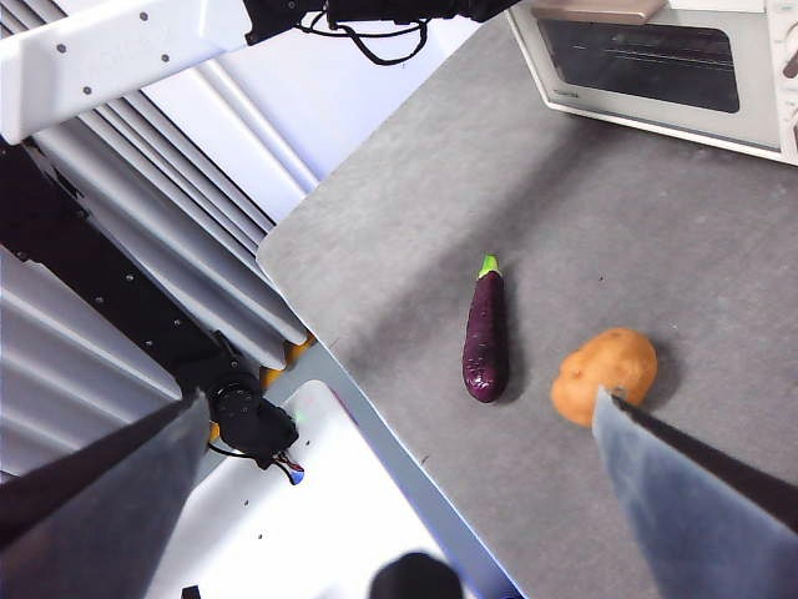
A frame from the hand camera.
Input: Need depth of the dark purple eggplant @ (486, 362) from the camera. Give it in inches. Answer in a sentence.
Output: The dark purple eggplant @ (486, 362) is at a depth of 21 in.
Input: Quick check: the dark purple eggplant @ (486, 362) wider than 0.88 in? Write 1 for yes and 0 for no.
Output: 1
